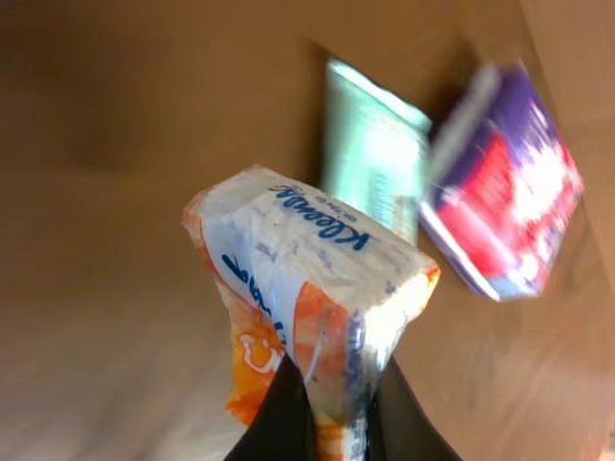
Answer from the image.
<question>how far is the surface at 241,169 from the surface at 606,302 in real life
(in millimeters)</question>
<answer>I get 500 mm.</answer>
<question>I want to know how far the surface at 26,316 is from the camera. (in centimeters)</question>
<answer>The camera is 17.7 cm from the surface at 26,316.</answer>
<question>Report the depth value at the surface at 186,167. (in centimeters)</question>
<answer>That's 21.2 cm.</answer>
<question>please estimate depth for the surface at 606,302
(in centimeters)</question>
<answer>Depth: 49.2 cm.</answer>
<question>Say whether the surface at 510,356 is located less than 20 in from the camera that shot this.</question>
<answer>Yes.</answer>
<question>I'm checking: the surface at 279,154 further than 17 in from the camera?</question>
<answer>No.</answer>
